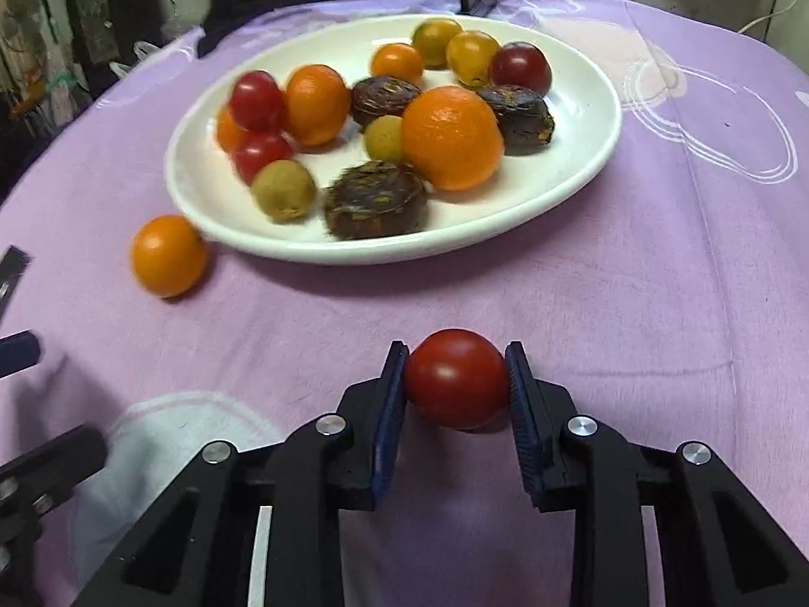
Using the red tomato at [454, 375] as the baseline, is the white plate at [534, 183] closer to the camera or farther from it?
farther
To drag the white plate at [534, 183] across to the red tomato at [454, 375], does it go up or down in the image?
down
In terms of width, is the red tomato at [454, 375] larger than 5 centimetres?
No
